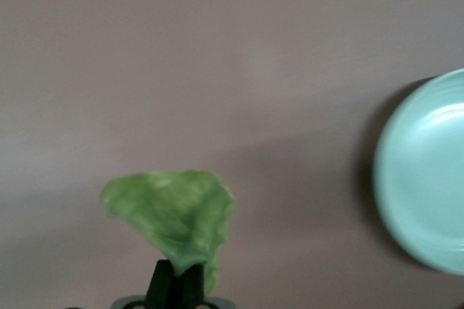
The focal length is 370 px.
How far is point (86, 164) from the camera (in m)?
0.365
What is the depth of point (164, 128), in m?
0.366
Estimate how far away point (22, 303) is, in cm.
36.6
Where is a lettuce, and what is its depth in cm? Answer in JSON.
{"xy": [171, 210], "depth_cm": 15.9}
